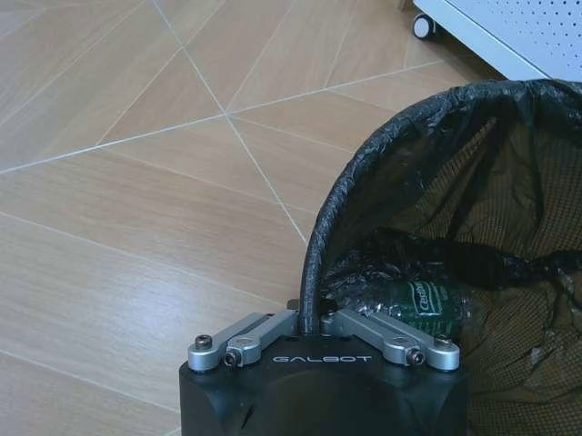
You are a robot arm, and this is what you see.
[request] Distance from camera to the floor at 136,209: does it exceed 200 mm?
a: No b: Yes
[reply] b
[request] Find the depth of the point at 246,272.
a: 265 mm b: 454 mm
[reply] b
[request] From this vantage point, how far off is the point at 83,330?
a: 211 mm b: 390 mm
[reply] b
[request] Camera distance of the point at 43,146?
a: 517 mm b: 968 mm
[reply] a
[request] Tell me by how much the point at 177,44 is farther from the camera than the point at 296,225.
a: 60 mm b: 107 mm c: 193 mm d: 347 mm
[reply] c
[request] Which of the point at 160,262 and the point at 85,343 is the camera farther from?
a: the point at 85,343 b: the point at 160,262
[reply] b
